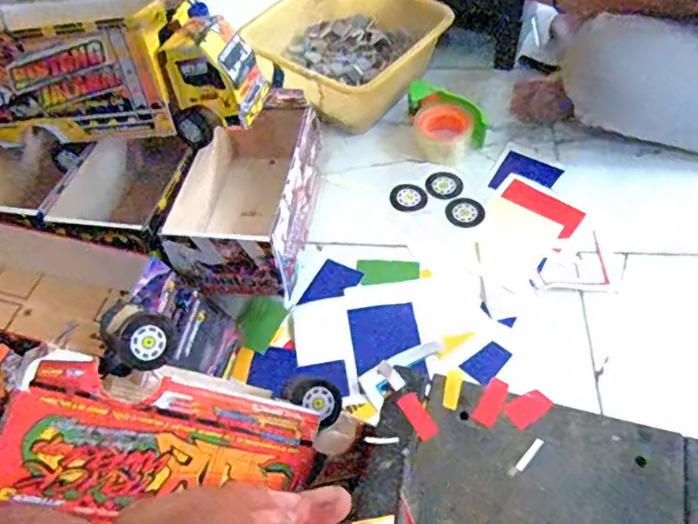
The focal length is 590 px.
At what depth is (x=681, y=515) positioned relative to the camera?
438 mm

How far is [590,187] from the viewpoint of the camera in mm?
872

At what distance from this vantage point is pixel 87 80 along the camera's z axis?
2.212ft

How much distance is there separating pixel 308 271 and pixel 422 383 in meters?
0.361

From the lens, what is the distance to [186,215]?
68.3 cm

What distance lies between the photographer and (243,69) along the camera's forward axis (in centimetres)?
69.2

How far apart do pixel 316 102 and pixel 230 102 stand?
0.302 m

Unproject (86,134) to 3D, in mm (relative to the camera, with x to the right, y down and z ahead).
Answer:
(-319, -155, 714)

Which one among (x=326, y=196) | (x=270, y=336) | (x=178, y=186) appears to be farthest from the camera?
(x=326, y=196)

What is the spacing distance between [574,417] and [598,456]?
0.111 ft

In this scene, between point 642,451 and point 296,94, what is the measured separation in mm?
596

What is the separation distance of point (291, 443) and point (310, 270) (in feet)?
1.110

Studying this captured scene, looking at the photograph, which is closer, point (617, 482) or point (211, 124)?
point (617, 482)

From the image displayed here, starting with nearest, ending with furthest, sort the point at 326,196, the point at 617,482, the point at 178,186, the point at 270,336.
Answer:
1. the point at 617,482
2. the point at 178,186
3. the point at 270,336
4. the point at 326,196

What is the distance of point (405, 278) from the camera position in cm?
80.9

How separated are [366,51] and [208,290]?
544mm

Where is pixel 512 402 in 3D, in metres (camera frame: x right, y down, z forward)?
(0.137, 0.119, 0.495)

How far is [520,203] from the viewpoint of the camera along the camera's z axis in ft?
2.854

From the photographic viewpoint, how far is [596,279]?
78.8 cm

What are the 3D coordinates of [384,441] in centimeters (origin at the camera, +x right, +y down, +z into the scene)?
(2.9, 14.8, 48.5)

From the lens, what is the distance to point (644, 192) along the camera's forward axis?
2.816ft

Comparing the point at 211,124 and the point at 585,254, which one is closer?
the point at 211,124

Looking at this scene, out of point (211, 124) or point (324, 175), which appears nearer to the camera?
point (211, 124)
